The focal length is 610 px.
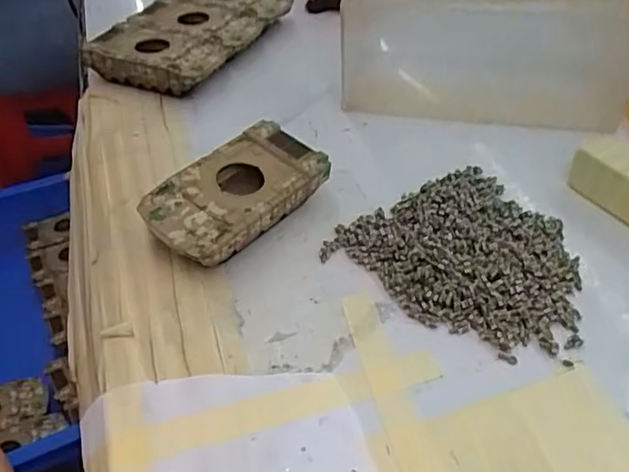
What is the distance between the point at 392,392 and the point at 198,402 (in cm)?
7.9

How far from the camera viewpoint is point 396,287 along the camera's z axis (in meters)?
0.285

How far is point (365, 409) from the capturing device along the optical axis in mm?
244

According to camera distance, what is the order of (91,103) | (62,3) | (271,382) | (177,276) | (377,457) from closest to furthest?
(377,457), (271,382), (177,276), (91,103), (62,3)

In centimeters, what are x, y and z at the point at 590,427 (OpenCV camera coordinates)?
(10.7, 7.4, 23.5)

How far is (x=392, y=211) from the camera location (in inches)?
12.74

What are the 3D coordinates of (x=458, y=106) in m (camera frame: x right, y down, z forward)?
(0.104, -0.093, 0.440)

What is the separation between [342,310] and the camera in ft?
0.924

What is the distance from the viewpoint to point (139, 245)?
30.3cm

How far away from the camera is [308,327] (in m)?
0.274

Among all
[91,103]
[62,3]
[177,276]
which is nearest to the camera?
[177,276]

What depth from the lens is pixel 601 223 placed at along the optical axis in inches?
12.54

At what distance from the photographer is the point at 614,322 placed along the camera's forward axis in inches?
10.67

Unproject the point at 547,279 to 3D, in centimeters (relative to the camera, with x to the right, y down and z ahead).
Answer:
(10.9, 2.0, 28.5)

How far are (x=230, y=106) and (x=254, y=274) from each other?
0.147 m

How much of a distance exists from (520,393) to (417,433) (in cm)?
4.6

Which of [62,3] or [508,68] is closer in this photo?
[508,68]

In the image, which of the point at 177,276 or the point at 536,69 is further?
the point at 536,69

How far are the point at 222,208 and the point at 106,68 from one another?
19.4cm

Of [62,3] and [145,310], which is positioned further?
[62,3]

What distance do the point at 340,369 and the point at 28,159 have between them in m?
1.310

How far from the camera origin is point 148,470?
21.9 cm

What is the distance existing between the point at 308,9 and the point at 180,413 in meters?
0.375
